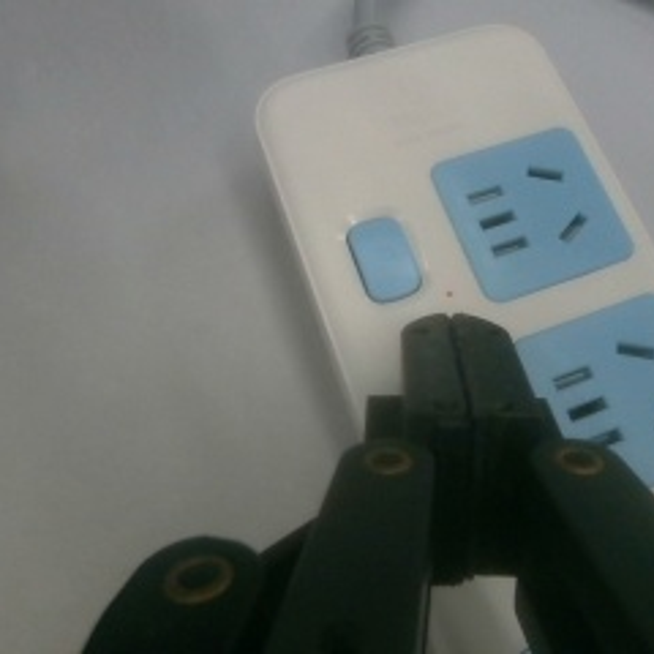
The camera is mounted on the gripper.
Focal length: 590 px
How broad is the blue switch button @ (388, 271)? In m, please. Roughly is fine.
About 0.01 metres.
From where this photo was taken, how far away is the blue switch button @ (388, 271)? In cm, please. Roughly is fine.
About 12 centimetres.
